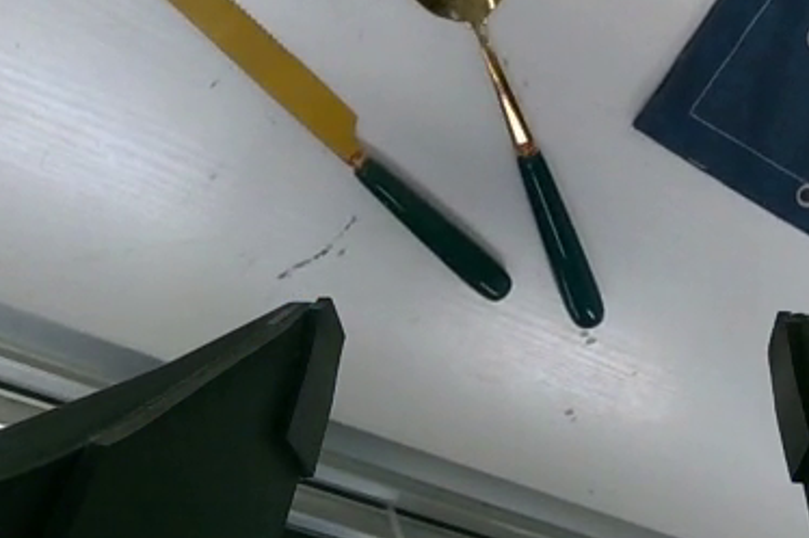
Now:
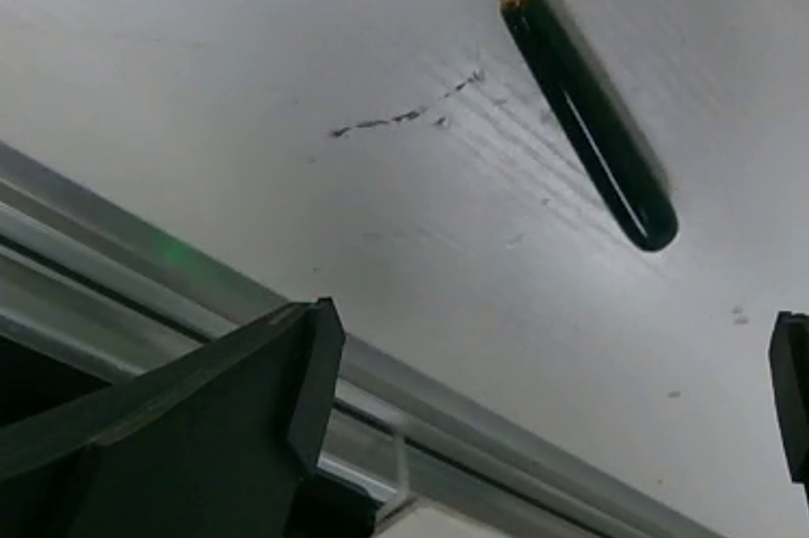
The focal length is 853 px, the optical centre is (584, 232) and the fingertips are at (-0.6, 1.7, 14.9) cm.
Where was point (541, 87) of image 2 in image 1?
[393, 213]
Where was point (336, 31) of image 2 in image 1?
[265, 212]
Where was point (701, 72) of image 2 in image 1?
[483, 178]
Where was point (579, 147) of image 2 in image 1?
[426, 242]
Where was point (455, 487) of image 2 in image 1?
out of view
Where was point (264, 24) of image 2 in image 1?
[224, 219]
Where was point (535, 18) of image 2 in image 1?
[372, 172]
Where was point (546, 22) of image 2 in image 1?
[379, 173]
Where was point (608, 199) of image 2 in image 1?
[460, 274]
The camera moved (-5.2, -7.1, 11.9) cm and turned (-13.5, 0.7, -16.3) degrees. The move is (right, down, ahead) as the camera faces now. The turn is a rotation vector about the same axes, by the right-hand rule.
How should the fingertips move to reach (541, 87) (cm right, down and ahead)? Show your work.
Same point in image 1: (393, 213)
Lens distortion: small
With the camera's turn undone = (393, 213) rotated by (13.5, -0.7, 16.3) degrees = (417, -48)
Shift in y = -48 − 87 = -135 px
Pixels from centre = -48 − 232 = -280 px
Depth = (focal length × move down − pixels from centre × move ahead) / shift = (853 × (-7.1) − (-280) × 11.9) / (-135) = (-6056.3 − (-3332)) / (-135) = -2724.3 / (-135) = 20.2 cm
Right of the camera = (x − centre x) × depth / focal length = (541 − 584) × 20.2 / 853 = -1.0 cm
Down from the camera = (y − centre y) × depth / focal length = (87 − 232) × 20.2 / 853 = -3.4 cm
Offset = (right, down, depth) − fingertips = (-1.0, -3.4, 20.2) − (-0.6, 1.7, 14.9) = (-0.4, -5.1, 5.3) cm
If I closed now, would that point be between the fingertips? no
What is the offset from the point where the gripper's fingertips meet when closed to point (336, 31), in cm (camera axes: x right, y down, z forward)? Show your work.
Same point in image 1: (265, 212)
Lens distortion: small
With the camera's turn undone = (265, 212) rotated by (13.5, -0.7, 16.3) degrees = (287, -89)
Shift in y = -89 − 31 = -120 px
Pixels from centre = -89 − 232 = -321 px
Depth = (focal length × move down − pixels from centre × move ahead) / shift = (853 × (-7.1) − (-321) × 11.9) / (-120) = (-6056.3 − (-3819.9)) / (-120) = -2236.4 / (-120) = 18.6 cm
Right of the camera = (x − centre x) × depth / focal length = (336 − 584) × 18.6 / 853 = -5.4 cm
Down from the camera = (y − centre y) × depth / focal length = (31 − 232) × 18.6 / 853 = -4.4 cm
Offset = (right, down, depth) − fingertips = (-5.4, -4.4, 18.6) − (-0.6, 1.7, 14.9) = (-4.8, -6.1, 3.7) cm
If I closed now, would that point be between the fingertips? no
